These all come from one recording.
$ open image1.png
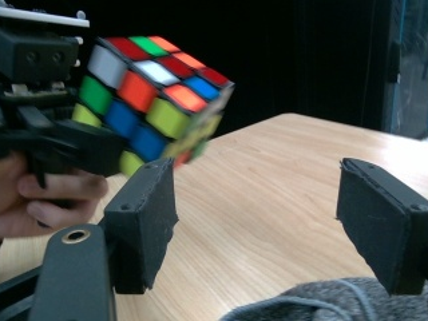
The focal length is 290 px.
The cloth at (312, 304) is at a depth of 7 inches.
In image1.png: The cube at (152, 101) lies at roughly 5 inches from the camera.
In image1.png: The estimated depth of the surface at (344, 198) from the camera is 4 inches.
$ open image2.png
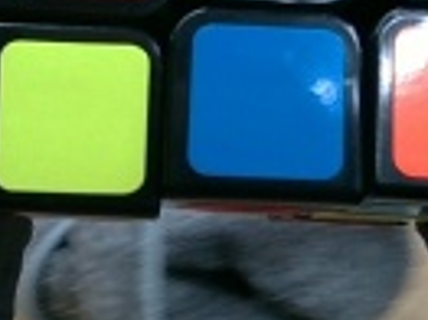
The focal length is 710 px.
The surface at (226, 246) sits 10 inches from the camera.
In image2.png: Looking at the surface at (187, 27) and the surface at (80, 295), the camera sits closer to the surface at (187, 27).
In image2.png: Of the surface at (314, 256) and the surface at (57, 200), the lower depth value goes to the surface at (57, 200).
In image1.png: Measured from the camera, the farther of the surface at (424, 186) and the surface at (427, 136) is the surface at (427, 136).
